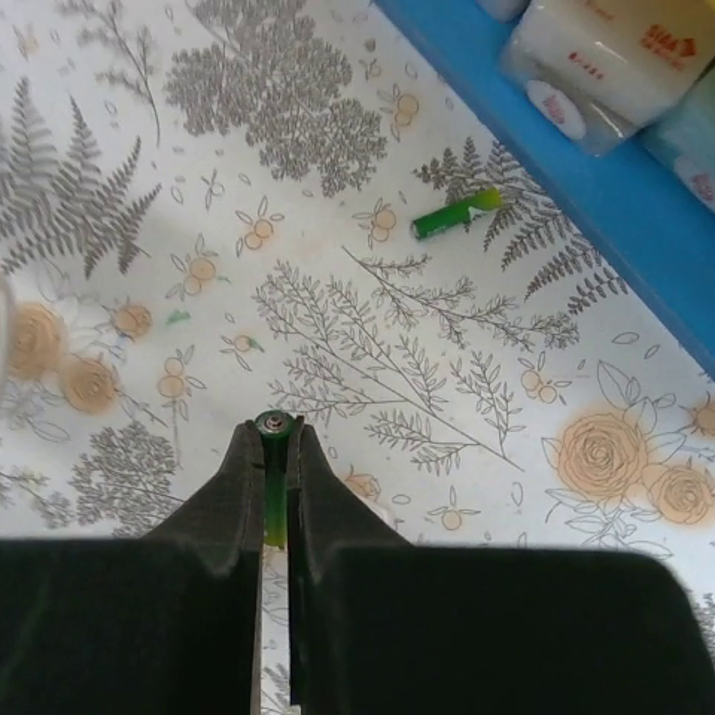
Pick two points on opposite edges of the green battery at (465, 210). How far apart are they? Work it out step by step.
Physical size ≈ 4.5 cm
Edges: (413, 233), (499, 196)
Apparent size = √((499 - 413)² + (233 - 196)²) = 94 px
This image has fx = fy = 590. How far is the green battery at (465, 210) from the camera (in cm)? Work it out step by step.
Depth = focal length × physical size / apparent size = 590 × 4.5 / 94 = 28.2 cm
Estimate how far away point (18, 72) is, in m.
0.309
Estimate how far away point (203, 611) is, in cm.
4.5
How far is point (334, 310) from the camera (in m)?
0.289
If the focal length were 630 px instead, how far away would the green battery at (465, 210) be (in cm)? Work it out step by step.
Depth = focal length × physical size / apparent size = 630 × 4.5 / 94 = 30.2 cm
